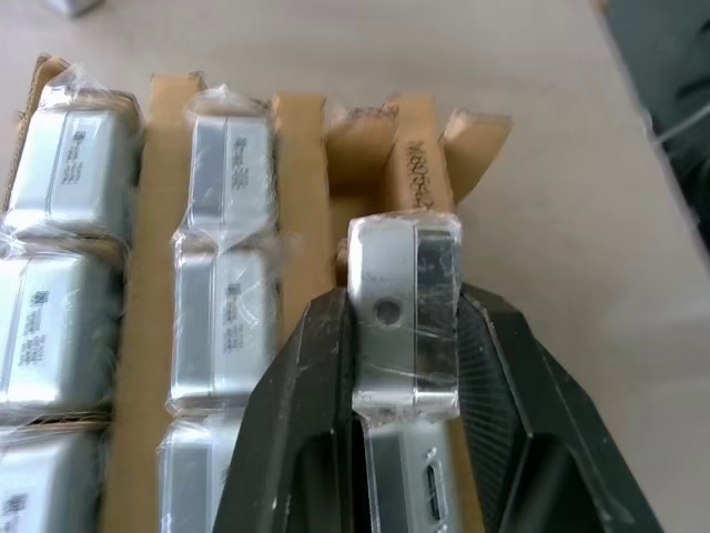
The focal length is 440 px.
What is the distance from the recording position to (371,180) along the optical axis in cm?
17.5

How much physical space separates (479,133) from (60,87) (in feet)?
0.45

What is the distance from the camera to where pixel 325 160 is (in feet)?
0.49

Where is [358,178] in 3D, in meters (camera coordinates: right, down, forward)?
(0.000, -0.037, 0.173)

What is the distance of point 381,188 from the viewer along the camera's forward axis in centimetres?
17.4

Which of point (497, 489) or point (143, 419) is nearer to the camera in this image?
point (497, 489)

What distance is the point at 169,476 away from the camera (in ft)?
0.31

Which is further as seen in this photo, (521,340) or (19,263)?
(19,263)

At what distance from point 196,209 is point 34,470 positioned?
7.1 centimetres

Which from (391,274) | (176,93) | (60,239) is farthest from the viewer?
(176,93)

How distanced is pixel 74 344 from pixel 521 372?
0.10 meters

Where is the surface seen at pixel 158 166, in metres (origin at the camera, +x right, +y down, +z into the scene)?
(-0.062, -0.033, 0.135)

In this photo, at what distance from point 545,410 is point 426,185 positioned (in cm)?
10.6

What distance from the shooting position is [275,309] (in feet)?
0.38

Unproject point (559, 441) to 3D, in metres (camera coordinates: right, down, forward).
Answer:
(0.027, 0.022, 0.057)

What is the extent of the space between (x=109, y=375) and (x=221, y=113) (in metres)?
0.08

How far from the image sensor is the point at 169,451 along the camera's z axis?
0.320 feet

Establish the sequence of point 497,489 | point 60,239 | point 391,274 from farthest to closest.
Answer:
point 60,239 → point 391,274 → point 497,489

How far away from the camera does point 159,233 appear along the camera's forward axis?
0.414ft

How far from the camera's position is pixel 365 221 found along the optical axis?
0.09 meters

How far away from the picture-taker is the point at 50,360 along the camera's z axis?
101 mm

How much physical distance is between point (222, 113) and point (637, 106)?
0.793 feet
